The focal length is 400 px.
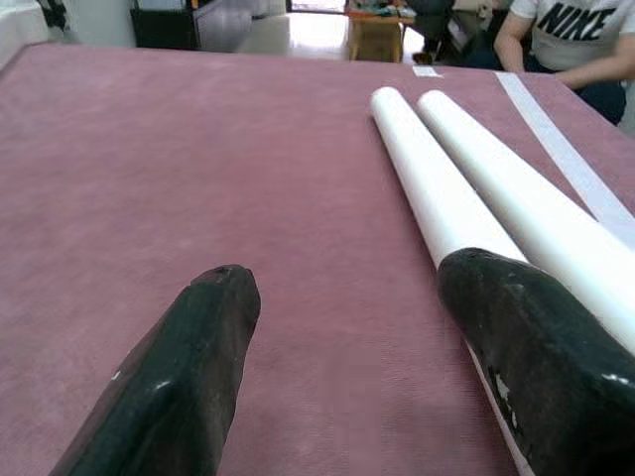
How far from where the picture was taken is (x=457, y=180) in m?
0.23

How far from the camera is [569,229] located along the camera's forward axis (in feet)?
0.62

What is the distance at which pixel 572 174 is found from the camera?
313 millimetres

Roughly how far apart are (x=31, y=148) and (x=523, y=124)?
0.43 meters

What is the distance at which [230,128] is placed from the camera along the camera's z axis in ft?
1.19

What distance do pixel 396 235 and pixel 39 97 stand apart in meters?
0.38

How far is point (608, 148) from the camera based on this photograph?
1.146ft

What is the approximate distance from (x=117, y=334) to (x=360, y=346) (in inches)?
4.33

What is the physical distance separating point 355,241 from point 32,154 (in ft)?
0.85

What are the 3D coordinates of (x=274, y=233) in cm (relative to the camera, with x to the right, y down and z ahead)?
(-2.6, 0.0, 24.4)

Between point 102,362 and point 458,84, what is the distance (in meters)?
0.46

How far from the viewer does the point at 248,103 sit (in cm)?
41.0

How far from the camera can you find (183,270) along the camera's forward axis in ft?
0.71

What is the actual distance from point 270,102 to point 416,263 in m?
0.26

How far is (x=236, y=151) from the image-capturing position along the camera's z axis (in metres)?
0.33

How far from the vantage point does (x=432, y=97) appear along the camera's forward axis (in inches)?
13.72

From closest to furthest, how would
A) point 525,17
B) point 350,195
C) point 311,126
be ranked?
point 350,195, point 311,126, point 525,17

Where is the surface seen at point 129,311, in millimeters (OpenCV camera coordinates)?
(-90, 38, 192)

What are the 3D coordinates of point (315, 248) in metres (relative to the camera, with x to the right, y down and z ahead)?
(-0.002, 0.009, 0.234)

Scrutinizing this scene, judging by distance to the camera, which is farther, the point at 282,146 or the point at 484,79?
the point at 484,79

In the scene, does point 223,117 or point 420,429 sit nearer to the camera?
point 420,429

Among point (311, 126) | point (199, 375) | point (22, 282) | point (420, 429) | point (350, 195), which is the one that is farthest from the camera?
point (311, 126)
